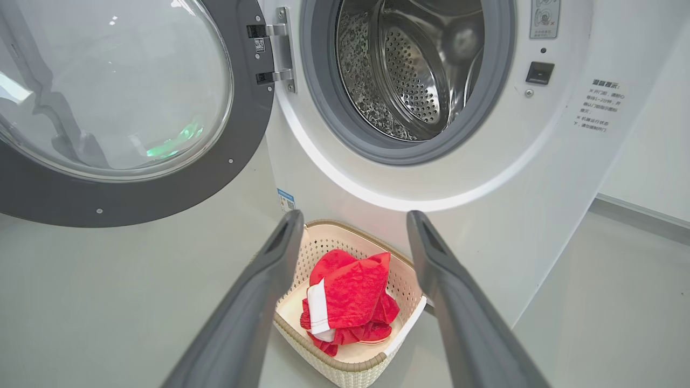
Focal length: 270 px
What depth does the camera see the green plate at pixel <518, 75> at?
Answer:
This photo doesn't show any green plate.
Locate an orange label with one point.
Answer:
I can't see the orange label here.
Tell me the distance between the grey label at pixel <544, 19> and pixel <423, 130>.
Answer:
45.6 centimetres
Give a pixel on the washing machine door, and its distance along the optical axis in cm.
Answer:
<135, 200>, 38.2 centimetres
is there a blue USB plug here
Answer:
No
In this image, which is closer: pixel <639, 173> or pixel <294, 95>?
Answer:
Pretty sure it's pixel <294, 95>.
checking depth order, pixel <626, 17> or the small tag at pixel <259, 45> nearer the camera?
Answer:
Going with pixel <626, 17>.
